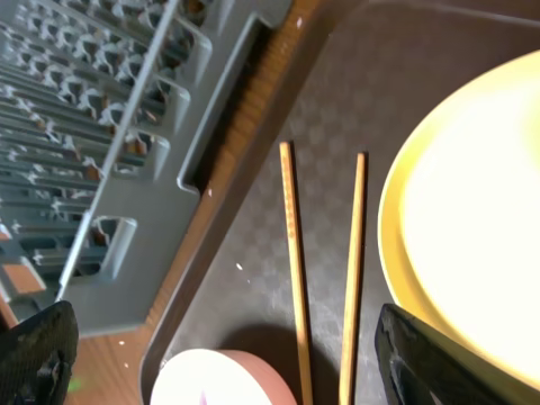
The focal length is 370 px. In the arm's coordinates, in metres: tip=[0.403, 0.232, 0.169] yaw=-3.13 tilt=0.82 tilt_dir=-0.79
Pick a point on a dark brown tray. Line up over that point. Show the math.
Dark brown tray: at (408, 48)
Spot straight below the gripper: (384, 283)
Gap right in the picture ≈ 0.022 m
Gap up in the picture ≈ 0.152 m
Picture right, in the arm's axes = (cos(yaw), sin(yaw)) = (cos(-3.13), sin(-3.13)) = (-1.000, -0.012)
Picture up, in the arm's axes = (-sin(yaw), cos(yaw)) = (0.012, -1.000)
Move = gap right × picture right + gap up × picture up = 0.022 × (-1.000, -0.012) + 0.152 × (0.012, -1.000) = (-0.020, -0.152) m
Goal = tip + move = (0.403, 0.232) + (-0.020, -0.152) = (0.383, 0.080) m
Distance to move = √((-0.020)² + (-0.152)²) = 0.153 m
Lined up before the move (within 0.02 m)? 0.153 ≥ 0.02, so no
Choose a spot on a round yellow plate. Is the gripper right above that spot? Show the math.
Round yellow plate: at (480, 226)
Spot straight below the gripper: (384, 283)
Gap right in the picture ≈ 0.053 m
Gap up in the picture ≈ 0.034 m
Picture right, in the arm's axes = (cos(yaw), sin(yaw)) = (cos(-3.13), sin(-3.13)) = (-1.000, -0.012)
Picture up, in the arm's axes = (-sin(yaw), cos(yaw)) = (0.012, -1.000)
Move = gap right × picture right + gap up × picture up = 0.053 × (-1.000, -0.012) + 0.034 × (0.012, -1.000) = (-0.053, -0.035) m
Goal = tip + move = (0.403, 0.232) + (-0.053, -0.035) = (0.350, 0.197) m
Distance to move = √((-0.053)² + (-0.035)²) = 0.064 m
Lined up (within 0.02 m)? 0.064 ≥ 0.02, so no
